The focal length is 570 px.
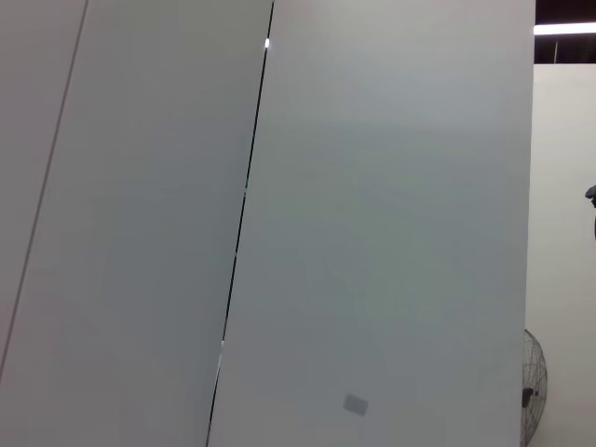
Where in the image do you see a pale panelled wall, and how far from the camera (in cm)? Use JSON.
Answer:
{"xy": [372, 234], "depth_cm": 79.0}

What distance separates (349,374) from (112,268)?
361 millimetres

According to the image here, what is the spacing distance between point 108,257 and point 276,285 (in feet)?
1.02

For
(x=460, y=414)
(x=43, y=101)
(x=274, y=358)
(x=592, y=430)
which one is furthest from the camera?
(x=592, y=430)

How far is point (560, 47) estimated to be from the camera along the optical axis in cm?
323.1

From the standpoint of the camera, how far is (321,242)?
0.81 m

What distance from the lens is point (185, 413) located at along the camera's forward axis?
2.367 feet

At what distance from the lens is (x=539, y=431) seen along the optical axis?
2389 mm

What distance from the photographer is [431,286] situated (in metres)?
0.76

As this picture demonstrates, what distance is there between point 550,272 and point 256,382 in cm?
211.3

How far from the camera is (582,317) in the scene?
2.47m

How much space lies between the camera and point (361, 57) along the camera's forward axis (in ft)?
2.79

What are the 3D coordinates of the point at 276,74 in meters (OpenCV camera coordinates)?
(-0.024, -0.236, 0.883)

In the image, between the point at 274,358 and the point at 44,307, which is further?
the point at 274,358

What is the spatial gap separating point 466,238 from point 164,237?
0.39 meters

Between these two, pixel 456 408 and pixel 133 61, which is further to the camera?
pixel 456 408

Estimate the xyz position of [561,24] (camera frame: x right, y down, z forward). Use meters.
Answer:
(1.519, -1.138, 3.232)

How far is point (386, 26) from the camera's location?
0.85 m
